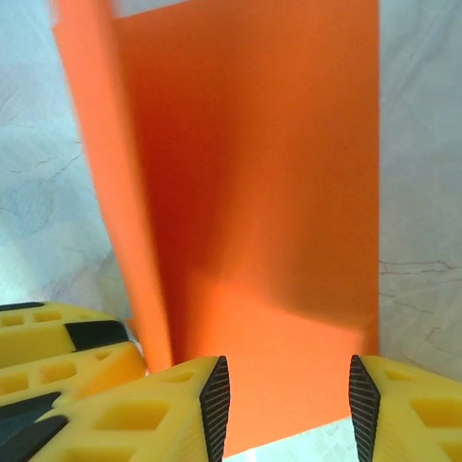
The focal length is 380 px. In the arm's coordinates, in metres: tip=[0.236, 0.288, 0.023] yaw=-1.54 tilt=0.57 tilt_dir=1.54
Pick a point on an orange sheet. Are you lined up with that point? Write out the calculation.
Orange sheet: at (227, 109)
Spot straight below the gripper: (314, 343)
Error right in the image: about -0.023 m
Error up in the image: about 0.060 m
Image right, in the arm's axes = (cos(yaw), sin(yaw)) = (cos(-1.54), sin(-1.54)) = (0.031, -1.000)
Image up, in the arm's axes = (-sin(yaw), cos(yaw)) = (1.000, 0.031)
Move = error right * image right + error up * image up = -0.023 * (0.031, -1.000) + 0.060 * (1.000, 0.031) = (0.059, 0.025) m
Target = tip + move = (0.236, 0.288) + (0.059, 0.025) = (0.295, 0.313) m
Length of the move = sqrt(0.059^2 + 0.025^2) = 0.064 m
Lined up (within 0.02 m)? 0.064 >= 0.02, so no
